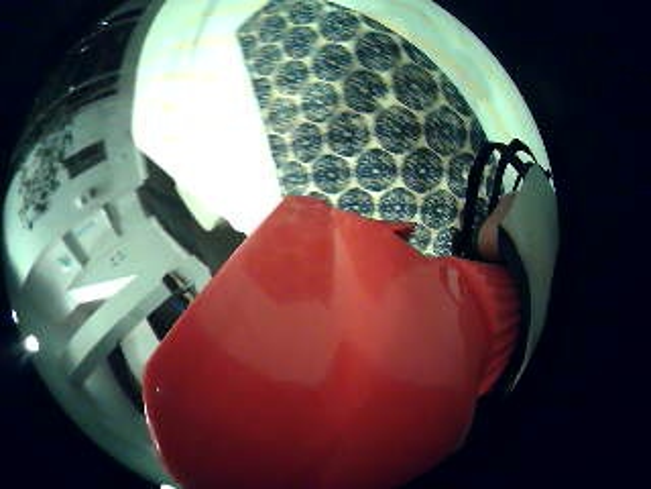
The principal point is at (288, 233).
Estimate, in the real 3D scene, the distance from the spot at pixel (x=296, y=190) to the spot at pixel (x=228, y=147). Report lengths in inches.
Approximately 5.0 in.
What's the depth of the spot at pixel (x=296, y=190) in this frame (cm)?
Approximately 17.8 cm.
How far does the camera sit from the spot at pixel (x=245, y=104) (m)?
Approximately 0.157 m.
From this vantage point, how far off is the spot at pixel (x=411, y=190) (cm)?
Approximately 11.7 cm.
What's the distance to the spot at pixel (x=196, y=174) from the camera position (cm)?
Approximately 27.3 cm.
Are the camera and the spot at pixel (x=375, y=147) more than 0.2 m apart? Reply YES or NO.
NO.
